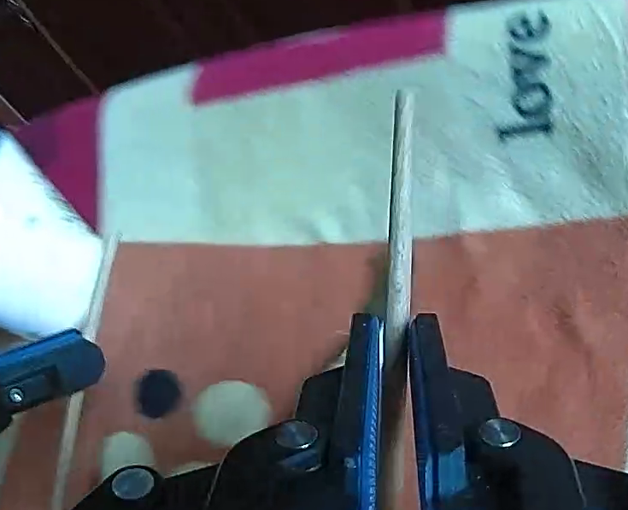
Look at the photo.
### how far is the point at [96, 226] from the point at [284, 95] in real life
186 millimeters

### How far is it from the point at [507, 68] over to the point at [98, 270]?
281 millimeters

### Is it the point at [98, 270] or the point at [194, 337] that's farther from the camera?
the point at [98, 270]

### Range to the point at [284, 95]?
269 millimeters

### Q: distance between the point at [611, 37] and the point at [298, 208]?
171 millimeters

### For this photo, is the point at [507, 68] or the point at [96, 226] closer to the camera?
the point at [507, 68]

